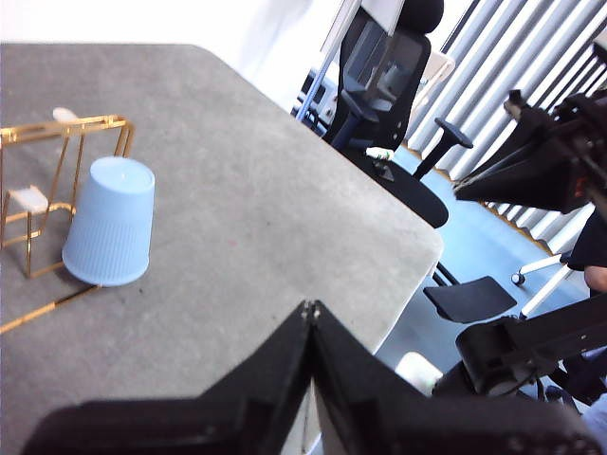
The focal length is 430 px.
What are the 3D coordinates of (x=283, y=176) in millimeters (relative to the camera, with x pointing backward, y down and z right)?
(-812, -97, -52)

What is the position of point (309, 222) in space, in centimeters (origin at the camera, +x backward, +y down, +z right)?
(-74.7, -1.0, -0.2)

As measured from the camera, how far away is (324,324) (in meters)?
0.111

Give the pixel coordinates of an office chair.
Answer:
(388, 65)

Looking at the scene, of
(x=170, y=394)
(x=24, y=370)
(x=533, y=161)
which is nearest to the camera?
(x=533, y=161)

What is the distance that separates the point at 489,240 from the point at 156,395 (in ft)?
9.815

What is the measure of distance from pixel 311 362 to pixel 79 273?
380 mm

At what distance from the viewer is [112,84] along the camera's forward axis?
0.771 metres

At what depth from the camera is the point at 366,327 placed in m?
0.619

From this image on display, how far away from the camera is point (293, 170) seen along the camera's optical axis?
84.9 centimetres

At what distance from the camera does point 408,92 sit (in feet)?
6.427

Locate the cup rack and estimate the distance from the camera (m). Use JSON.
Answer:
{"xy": [58, 129], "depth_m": 0.380}

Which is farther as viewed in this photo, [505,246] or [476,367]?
[505,246]

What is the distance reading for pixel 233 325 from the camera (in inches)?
20.40

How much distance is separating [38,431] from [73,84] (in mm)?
801

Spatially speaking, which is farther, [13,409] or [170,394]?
[170,394]

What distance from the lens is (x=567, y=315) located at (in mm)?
508

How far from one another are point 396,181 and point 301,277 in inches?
49.24

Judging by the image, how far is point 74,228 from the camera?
0.411 meters
